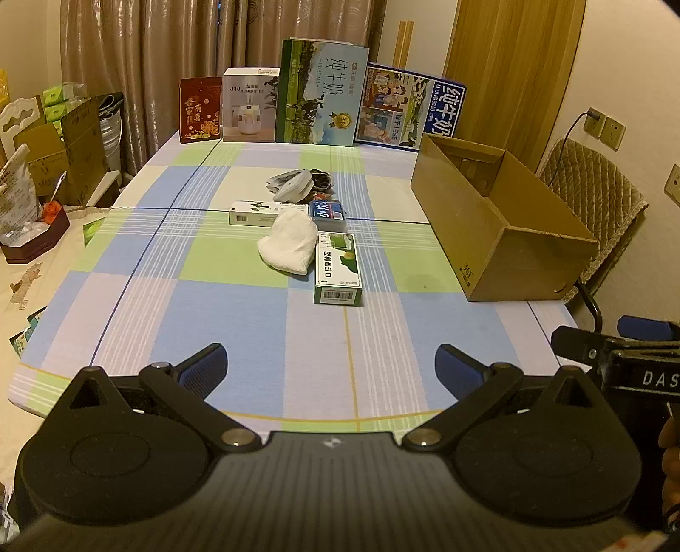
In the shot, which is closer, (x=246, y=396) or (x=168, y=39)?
(x=246, y=396)

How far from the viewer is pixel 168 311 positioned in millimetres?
345

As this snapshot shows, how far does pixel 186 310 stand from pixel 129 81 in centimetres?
160.1

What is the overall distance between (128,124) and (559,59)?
200.8 centimetres

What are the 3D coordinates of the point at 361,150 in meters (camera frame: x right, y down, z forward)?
(0.078, -0.312, 0.783)

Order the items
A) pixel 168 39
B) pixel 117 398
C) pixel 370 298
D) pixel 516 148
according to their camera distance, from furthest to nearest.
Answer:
pixel 168 39
pixel 516 148
pixel 370 298
pixel 117 398

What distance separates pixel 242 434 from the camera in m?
0.061

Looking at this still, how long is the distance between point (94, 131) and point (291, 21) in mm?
1064

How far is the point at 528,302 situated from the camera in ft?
1.427

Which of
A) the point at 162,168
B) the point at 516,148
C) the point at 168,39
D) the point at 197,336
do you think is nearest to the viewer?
the point at 197,336

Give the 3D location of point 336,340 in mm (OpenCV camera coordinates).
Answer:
(5, 79, 349)

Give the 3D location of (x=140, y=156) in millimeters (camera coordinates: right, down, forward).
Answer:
(-1098, -653, 1494)

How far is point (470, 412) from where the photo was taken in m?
0.068

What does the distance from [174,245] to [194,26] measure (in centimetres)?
142.2

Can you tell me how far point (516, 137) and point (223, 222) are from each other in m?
1.005

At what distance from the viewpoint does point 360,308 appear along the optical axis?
0.391 meters

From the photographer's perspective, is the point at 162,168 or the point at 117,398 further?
the point at 162,168

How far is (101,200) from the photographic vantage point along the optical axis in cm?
109.9

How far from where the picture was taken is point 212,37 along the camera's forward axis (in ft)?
3.816

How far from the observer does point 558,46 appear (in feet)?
2.151

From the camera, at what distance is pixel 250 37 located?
123.4 cm

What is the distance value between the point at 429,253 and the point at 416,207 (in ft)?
0.473

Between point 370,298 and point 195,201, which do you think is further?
point 195,201
